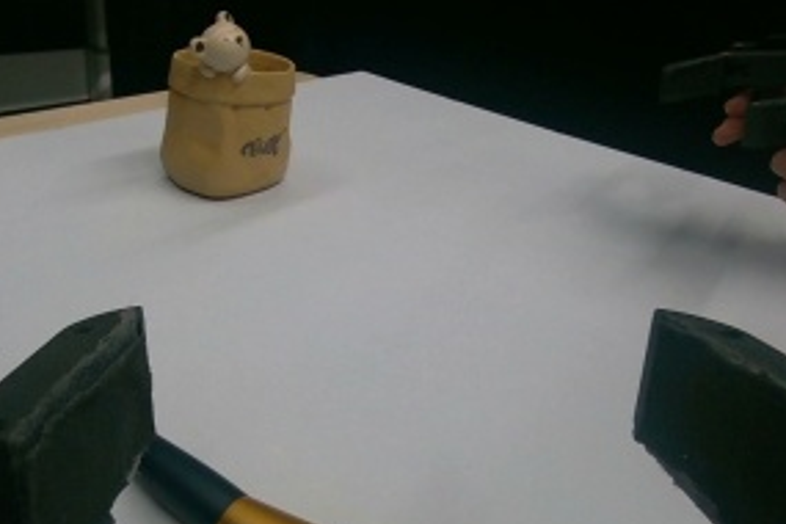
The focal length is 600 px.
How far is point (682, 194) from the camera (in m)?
0.517
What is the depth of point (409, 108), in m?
0.608
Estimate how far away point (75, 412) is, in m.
0.065
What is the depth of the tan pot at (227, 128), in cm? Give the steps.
Real size ~ 7.2 cm
Edges: (223, 198), (229, 76)
Size in pixels = sqrt((229 - 223)**2 + (198 - 76)**2) = 122 px
Distance from the camera = focal length * real size / size in pixels = 600 * 7.2 / 122 = 35.4 cm
